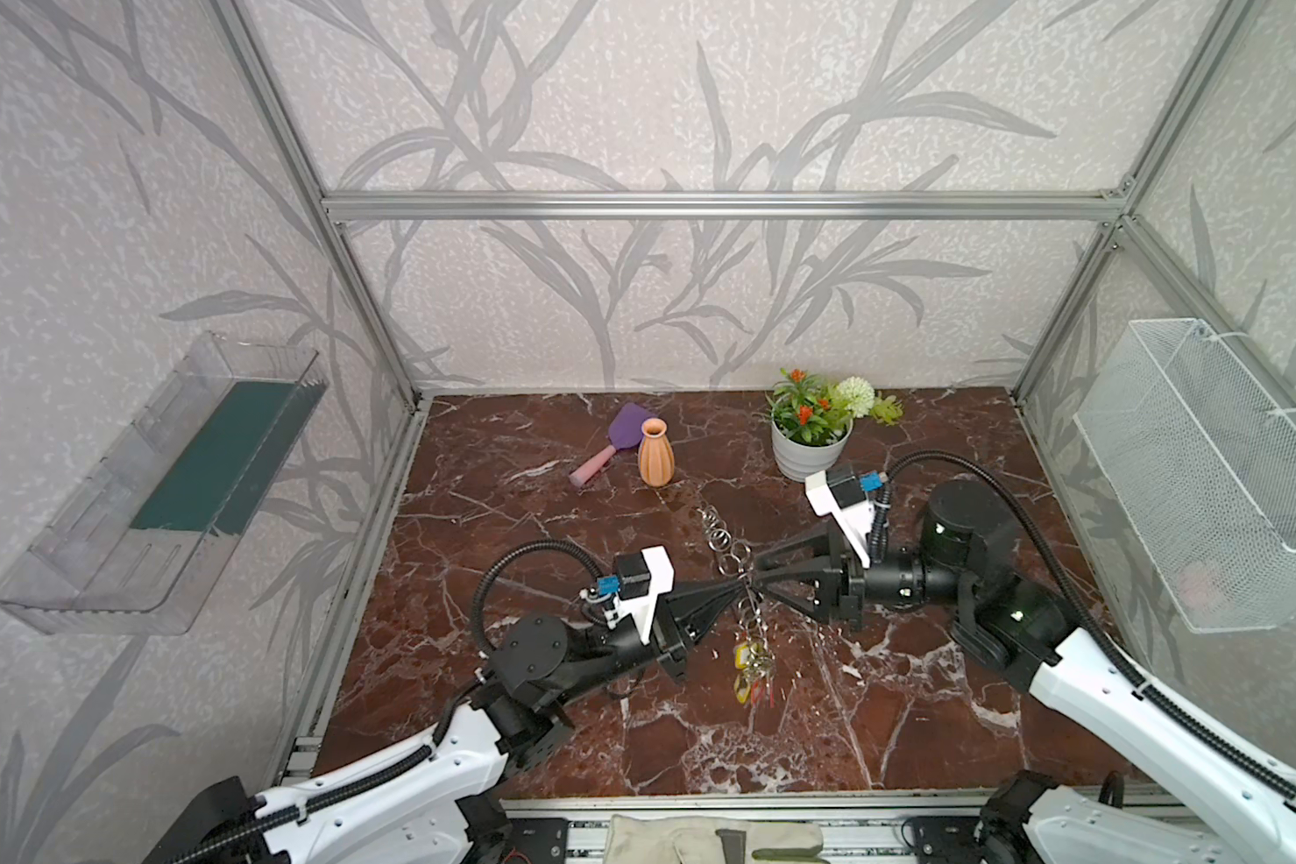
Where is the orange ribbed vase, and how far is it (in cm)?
(656, 461), 103.4 cm
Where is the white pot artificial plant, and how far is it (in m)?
(810, 421), 0.988 m
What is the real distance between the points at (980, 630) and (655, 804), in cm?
49.2
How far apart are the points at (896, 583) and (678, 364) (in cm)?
73.0
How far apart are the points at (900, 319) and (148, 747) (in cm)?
119.4
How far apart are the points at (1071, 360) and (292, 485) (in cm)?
128.2
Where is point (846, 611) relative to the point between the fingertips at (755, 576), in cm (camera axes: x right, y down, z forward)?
7.6, 2.2, -4.8
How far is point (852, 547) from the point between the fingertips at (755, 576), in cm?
10.1
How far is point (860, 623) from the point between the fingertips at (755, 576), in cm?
10.7
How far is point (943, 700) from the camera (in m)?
0.871
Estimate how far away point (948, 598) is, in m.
0.585
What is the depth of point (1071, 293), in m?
1.080
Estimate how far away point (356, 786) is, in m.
0.478
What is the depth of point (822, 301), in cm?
112.6
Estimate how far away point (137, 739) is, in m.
0.670
